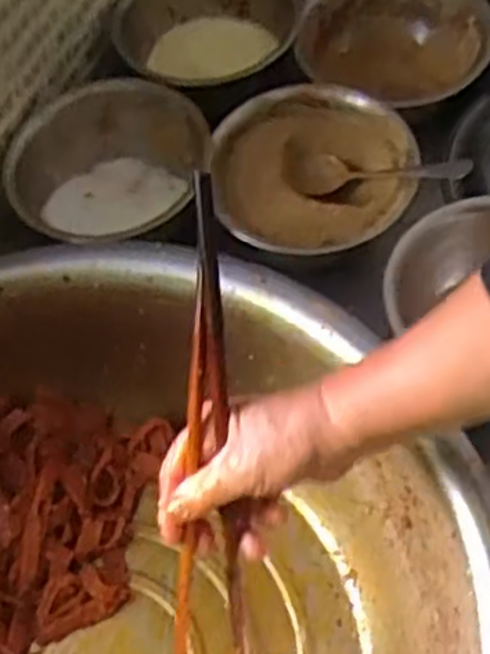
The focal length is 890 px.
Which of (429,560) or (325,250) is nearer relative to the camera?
(429,560)

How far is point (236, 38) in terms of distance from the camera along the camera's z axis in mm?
1010

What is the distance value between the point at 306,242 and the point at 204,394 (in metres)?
0.301

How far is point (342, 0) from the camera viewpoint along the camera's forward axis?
0.957 metres

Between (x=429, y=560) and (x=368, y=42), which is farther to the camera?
(x=368, y=42)

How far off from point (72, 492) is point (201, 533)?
214 mm

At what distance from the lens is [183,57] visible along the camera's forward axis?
3.240 feet

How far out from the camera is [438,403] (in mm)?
464

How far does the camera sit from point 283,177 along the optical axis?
0.822 m

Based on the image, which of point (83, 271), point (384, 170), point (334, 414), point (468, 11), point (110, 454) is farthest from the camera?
point (468, 11)

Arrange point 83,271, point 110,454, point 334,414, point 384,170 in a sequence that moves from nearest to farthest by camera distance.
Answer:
1. point 334,414
2. point 83,271
3. point 110,454
4. point 384,170

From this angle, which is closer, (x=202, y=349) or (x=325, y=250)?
(x=202, y=349)

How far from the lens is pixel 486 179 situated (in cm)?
90.8

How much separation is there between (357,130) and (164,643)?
49.3 cm

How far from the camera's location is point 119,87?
85.7 centimetres

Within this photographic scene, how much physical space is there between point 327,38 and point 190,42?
152mm

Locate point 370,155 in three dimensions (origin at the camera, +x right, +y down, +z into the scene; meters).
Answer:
(0.117, -0.159, 0.838)

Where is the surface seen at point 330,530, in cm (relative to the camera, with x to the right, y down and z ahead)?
(6.8, 16.3, 70.2)

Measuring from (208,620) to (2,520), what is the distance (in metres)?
0.180

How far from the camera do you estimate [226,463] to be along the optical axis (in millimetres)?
504

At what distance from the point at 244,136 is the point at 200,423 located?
0.398m

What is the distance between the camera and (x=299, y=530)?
2.331 ft

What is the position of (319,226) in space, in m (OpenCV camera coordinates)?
(0.065, -0.088, 0.782)
